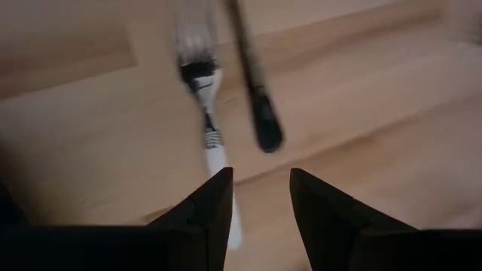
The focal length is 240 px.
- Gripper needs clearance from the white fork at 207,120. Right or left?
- Right.
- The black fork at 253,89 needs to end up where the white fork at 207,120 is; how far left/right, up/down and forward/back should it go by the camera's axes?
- Left 2.9 centimetres; down 2.0 centimetres; back 0.3 centimetres.
